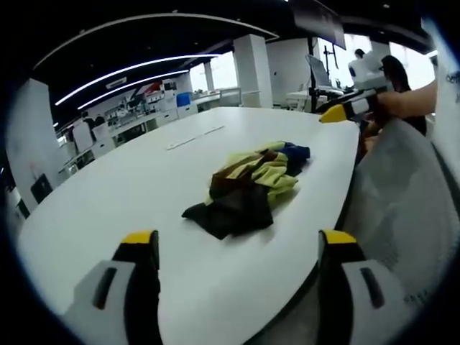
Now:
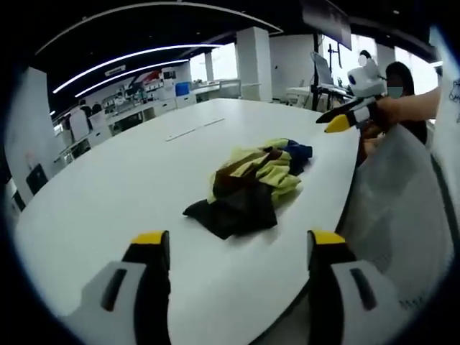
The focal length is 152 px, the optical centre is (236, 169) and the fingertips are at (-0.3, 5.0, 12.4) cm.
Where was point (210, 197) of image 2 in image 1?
[207, 199]
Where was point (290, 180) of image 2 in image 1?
[286, 180]
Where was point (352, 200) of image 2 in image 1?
[353, 198]
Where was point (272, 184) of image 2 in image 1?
[268, 184]
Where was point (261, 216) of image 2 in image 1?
[257, 216]
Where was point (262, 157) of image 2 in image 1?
[258, 159]
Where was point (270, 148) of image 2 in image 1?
[266, 150]
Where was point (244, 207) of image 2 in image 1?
[240, 207]
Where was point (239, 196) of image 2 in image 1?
[235, 197]
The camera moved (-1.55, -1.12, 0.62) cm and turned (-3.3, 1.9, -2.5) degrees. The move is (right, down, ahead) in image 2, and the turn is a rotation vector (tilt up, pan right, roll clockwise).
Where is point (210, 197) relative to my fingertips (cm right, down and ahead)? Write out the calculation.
Same point in image 1: (207, 199)
Lens distortion: small
Corrected for the turn = (207, 199) rotated by (3.3, -1.9, 2.5) degrees = (201, 189)
Shift in x = 201 - 210 = -9 px, too small to triangulate
Depth ≈ 24.0 cm
Right of the camera = (x - centre x) · depth / focal length = (210 - 236) · 24.0 / 152 = -4.1 cm
Down from the camera = (y - centre y) · depth / focal length = (197 - 169) · 24.0 / 152 = 4.4 cm
Offset = (right, down, depth) - fingertips = (-4.1, 4.4, 24.0) - (-0.3, 5.0, 12.4) = (-3.8, -0.6, 11.6) cm
Between the fingers? no
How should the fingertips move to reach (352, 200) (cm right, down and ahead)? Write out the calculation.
Same point in image 1: (353, 198)
Lens distortion: too large to triangulate
Depth ≈ 23.8 cm
Right of the camera ≈ 23.6 cm
Down from the camera ≈ 6.4 cm
Offset = (right, down, depth) - fingertips = (23.6, 6.4, 23.8) - (-0.3, 5.0, 12.4) = (23.9, 1.4, 11.4) cm
Between the fingers? no
